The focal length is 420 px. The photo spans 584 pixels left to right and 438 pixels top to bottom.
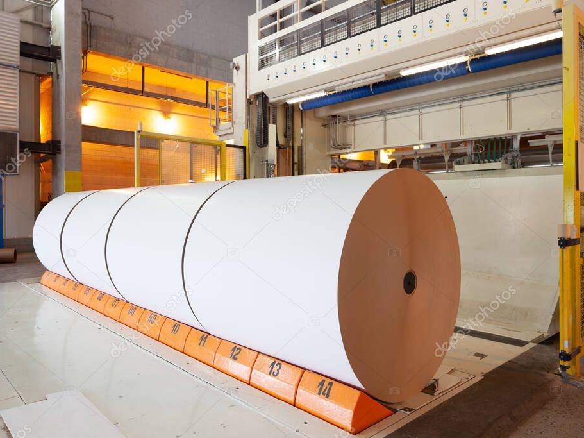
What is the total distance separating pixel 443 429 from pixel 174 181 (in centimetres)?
527

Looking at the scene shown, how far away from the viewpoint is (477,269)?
16.2ft

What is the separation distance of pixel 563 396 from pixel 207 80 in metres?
13.1

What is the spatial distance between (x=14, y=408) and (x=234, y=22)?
13.9 meters

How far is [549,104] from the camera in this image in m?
4.95

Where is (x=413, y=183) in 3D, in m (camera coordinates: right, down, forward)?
(0.64, -0.19, 2.26)

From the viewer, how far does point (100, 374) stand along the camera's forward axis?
103 inches

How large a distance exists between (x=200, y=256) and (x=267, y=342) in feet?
2.28

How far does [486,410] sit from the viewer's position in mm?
2286

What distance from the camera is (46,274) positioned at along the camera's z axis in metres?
5.45

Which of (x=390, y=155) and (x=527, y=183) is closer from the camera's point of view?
(x=527, y=183)

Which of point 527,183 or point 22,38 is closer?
point 527,183

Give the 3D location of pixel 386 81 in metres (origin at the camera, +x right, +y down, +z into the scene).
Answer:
(1.28, -1.86, 5.77)

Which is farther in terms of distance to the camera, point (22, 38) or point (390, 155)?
point (22, 38)

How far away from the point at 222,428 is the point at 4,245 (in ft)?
31.4

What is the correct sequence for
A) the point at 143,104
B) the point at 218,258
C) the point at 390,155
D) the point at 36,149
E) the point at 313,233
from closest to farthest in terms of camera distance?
the point at 313,233 → the point at 218,258 → the point at 390,155 → the point at 36,149 → the point at 143,104

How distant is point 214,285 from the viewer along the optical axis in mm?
2564

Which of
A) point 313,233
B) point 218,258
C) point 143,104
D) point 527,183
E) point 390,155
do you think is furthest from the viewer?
point 143,104

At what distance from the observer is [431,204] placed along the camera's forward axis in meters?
2.38

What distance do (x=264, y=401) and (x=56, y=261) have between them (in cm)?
368

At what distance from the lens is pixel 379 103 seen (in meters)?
6.20

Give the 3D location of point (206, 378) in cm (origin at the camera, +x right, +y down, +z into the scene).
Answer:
(-53, 99, 261)

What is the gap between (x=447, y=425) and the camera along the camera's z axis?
2111 millimetres
